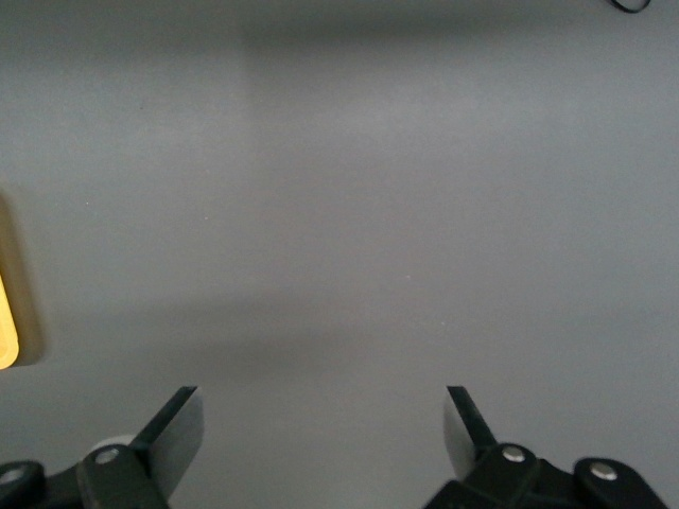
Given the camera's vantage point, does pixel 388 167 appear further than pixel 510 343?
No

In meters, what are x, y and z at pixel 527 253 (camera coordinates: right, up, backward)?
(0.261, 0.003, -0.576)

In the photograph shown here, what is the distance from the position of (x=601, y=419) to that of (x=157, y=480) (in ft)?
2.314

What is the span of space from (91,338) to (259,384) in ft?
0.837

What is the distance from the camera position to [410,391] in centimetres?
61.6

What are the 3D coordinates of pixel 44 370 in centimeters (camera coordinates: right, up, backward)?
(-44.6, -17.1, -60.8)

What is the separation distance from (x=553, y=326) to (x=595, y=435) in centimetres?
19.9

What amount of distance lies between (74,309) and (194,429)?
0.558 meters

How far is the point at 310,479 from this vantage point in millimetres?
645

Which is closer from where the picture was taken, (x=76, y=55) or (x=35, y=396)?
(x=76, y=55)

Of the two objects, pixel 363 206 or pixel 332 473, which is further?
pixel 332 473

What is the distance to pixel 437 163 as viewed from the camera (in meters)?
0.553

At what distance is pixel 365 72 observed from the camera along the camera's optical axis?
1.741ft

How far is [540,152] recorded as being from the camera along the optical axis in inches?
21.64

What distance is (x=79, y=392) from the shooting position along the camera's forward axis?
61.5 cm

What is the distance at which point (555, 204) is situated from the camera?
1.847 ft

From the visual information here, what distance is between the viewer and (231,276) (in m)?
0.582

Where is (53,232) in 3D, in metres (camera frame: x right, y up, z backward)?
(-0.404, 0.033, -0.570)

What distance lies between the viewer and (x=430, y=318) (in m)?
0.594

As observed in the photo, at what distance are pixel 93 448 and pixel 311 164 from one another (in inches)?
21.68

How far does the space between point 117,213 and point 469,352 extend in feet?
1.771
